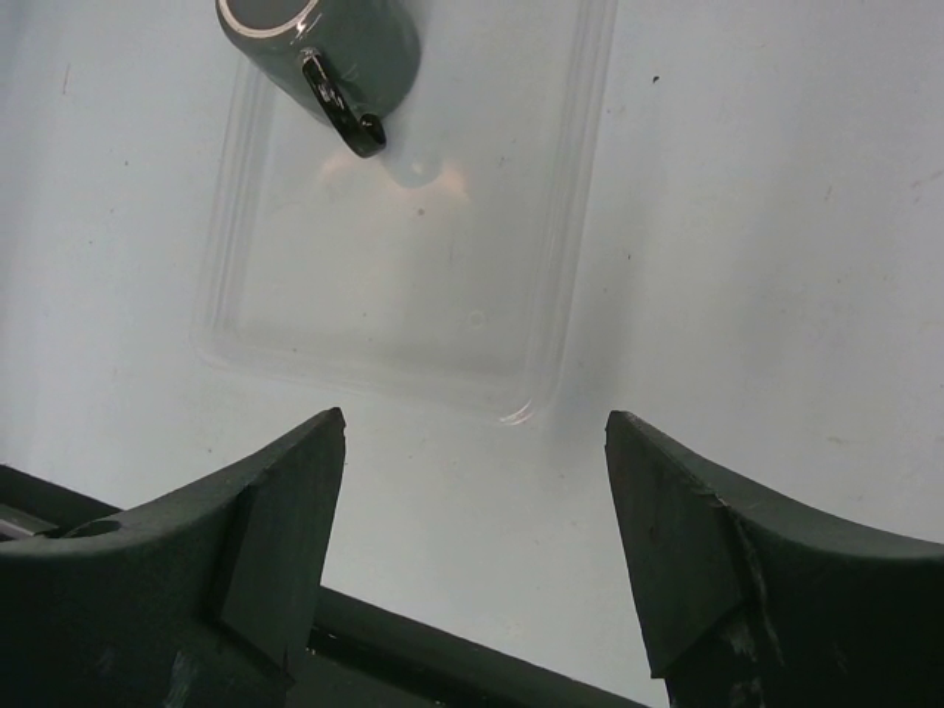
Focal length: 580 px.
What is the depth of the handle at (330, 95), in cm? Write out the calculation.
Actual size ≈ 6.1 cm
Opposite edges: (302, 65), (380, 150)
Size in the image = sqrt((380 - 302)^2 + (150 - 65)^2) = 115 px
Depth = focal length * actual size / size in the image = 580 * 6.1 / 115 = 30.8 cm
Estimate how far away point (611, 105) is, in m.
0.332
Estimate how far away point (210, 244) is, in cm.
40.9
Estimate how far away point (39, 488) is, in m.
0.448
